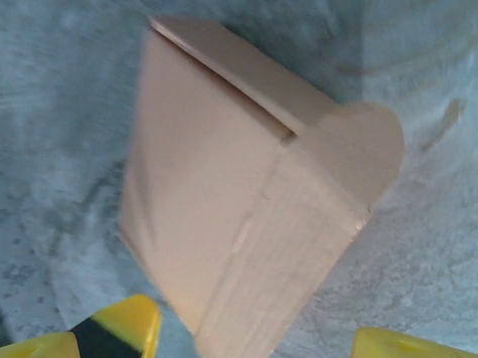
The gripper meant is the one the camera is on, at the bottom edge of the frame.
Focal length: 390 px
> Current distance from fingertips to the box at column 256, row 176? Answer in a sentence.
Measured from the fingertips, the box is 0.076 m away.
